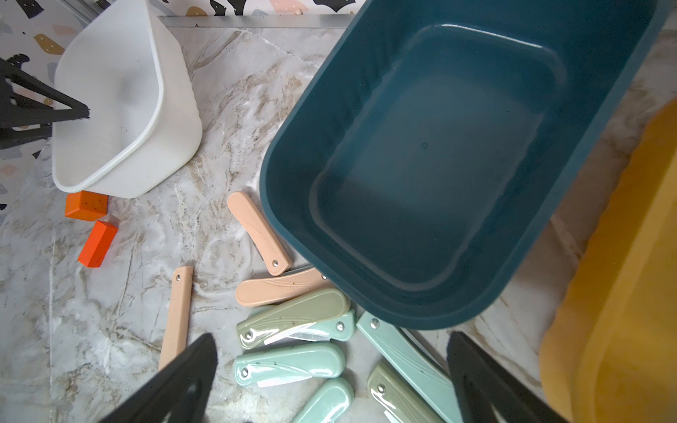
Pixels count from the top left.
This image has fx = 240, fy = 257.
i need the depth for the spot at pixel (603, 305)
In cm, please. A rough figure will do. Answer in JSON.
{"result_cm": 10}

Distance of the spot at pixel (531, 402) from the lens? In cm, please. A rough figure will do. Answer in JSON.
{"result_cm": 6}

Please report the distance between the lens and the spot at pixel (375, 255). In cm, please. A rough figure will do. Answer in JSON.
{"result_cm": 19}

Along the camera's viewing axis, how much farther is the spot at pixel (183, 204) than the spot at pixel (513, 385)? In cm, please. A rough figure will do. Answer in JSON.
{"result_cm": 21}

